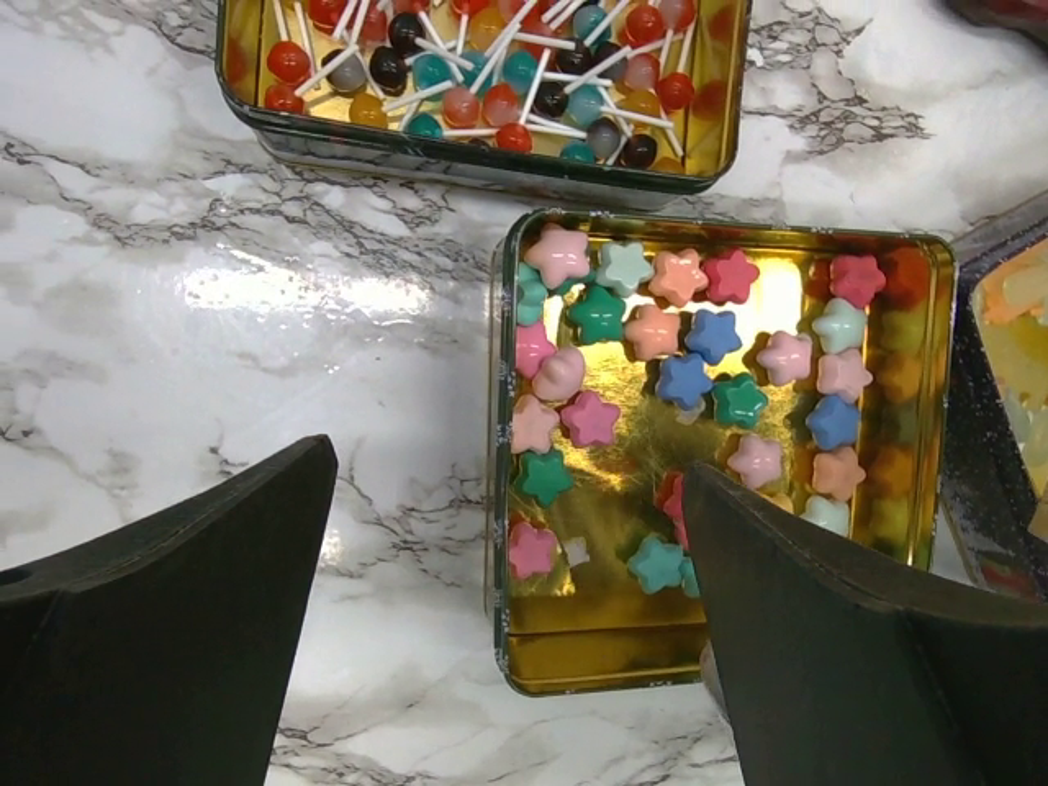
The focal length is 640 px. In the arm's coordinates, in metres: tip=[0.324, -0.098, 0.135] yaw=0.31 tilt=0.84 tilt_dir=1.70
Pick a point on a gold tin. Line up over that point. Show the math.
Gold tin: at (577, 629)
Going straight down, the gripper lands at: (457, 432)
Gap right in the image ≈ 0.050 m
Gap up in the image ≈ -0.086 m
Image right, in the arm's axes = (cos(yaw), sin(yaw)) = (cos(0.31), sin(0.31)) = (0.952, 0.305)
Image up, in the arm's axes = (-sin(yaw), cos(yaw)) = (-0.305, 0.952)
Move = gap right * image right + gap up * image up = 0.050 * (0.952, 0.305) + (-0.086) * (-0.305, 0.952) = (0.074, -0.067) m
New position = tip + move = (0.324, -0.098) + (0.074, -0.067) = (0.398, -0.165) m
Distance to move = sqrt(0.074^2 + (-0.067)^2) = 0.100 m
Lined up before moving (within 0.02 m)? 0.100 >= 0.02, so no
